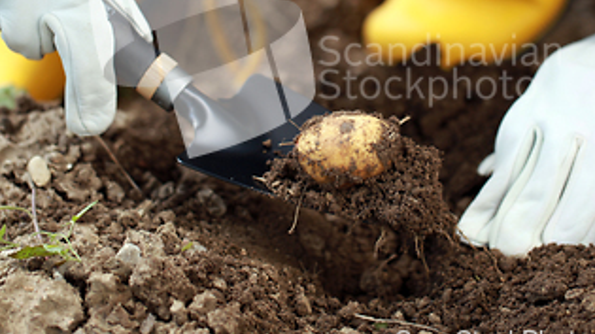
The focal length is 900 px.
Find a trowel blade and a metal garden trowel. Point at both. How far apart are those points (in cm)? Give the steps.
Trowel blade: pixel (252, 148), depth: about 50.5 cm
Metal garden trowel: pixel (216, 119), depth: about 50.6 cm
Gap across the image: about 2.6 cm
Depth gap = 50.6 - 50.5 = 0.1 cm
Total distance = sqrt(gap across the image^2 + depth gap^2) = sqrt(2.6^2 + 0.1^2) = 2.6 cm
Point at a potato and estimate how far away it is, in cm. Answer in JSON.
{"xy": [346, 148], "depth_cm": 45.5}
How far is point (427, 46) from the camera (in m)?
0.696
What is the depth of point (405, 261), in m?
0.502
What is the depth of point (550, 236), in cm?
48.4
